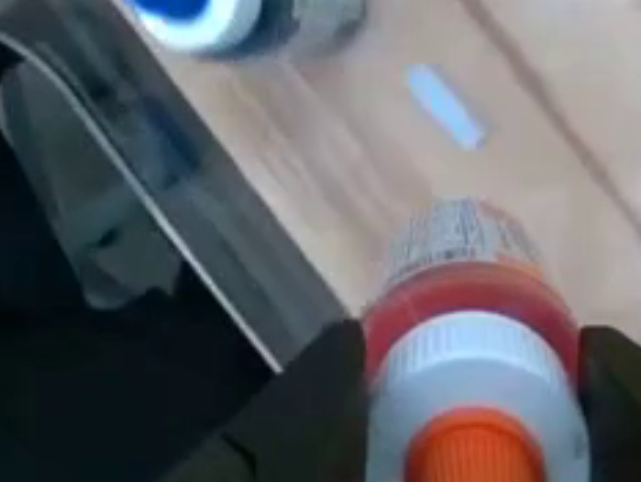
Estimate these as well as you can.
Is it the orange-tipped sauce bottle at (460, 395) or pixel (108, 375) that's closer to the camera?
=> the orange-tipped sauce bottle at (460, 395)
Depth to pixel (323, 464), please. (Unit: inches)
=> 2.8 inches
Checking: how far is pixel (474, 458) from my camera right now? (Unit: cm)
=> 8.4 centimeters
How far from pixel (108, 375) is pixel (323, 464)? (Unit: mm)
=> 560 millimeters
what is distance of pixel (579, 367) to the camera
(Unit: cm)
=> 9.7 centimeters
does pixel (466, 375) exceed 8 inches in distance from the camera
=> nope
